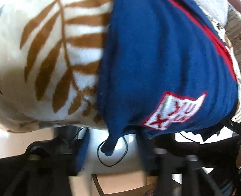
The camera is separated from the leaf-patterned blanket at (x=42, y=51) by 6 cm.
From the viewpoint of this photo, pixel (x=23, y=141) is 36 cm away.
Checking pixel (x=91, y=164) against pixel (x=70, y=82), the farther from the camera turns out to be pixel (x=91, y=164).
